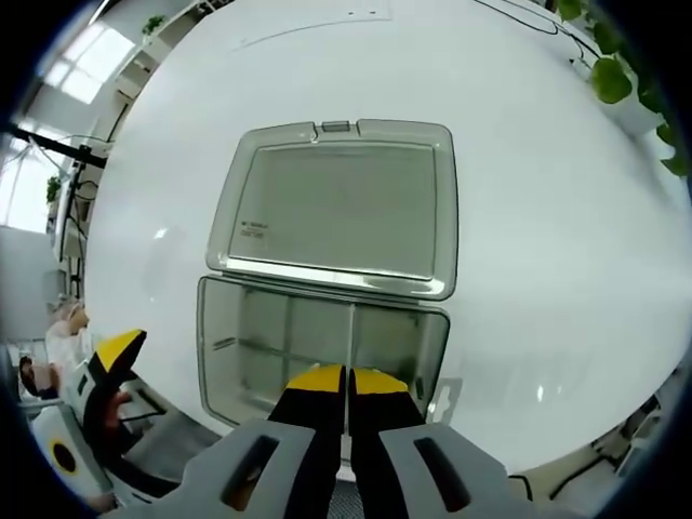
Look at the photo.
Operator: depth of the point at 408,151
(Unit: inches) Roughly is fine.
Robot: approx. 5 inches
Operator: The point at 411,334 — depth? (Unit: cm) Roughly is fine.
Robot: approx. 15 centimetres
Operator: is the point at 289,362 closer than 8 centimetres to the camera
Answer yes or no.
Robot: no
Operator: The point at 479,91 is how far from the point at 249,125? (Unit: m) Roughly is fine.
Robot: approx. 0.24 metres
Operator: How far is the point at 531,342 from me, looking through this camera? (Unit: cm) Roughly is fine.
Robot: approx. 13 centimetres
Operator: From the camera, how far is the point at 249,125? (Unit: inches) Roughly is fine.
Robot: approx. 8 inches
